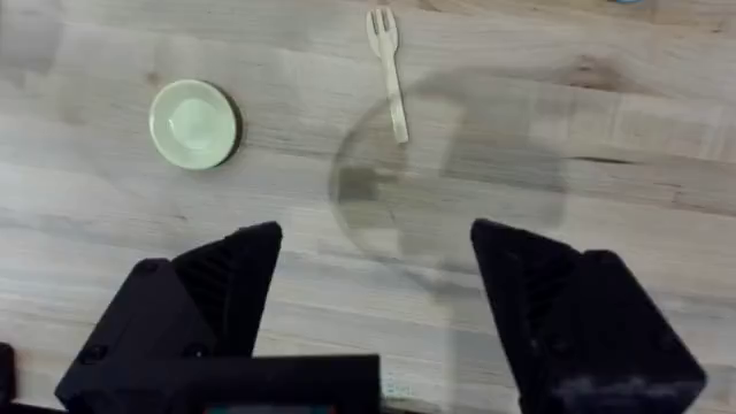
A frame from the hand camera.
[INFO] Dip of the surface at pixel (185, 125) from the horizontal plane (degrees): 1°
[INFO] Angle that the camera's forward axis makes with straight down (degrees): 14°
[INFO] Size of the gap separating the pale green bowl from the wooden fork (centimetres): 13.2 cm
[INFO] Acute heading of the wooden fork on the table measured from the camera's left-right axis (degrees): 79°
